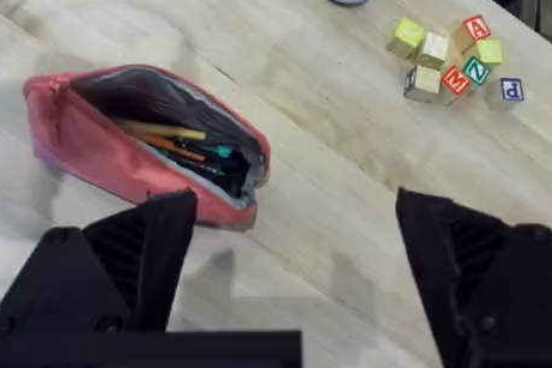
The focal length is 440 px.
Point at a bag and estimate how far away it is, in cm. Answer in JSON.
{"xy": [98, 150], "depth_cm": 36.6}
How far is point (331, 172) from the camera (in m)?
0.487
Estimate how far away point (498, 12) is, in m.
0.591
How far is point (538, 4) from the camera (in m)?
1.646
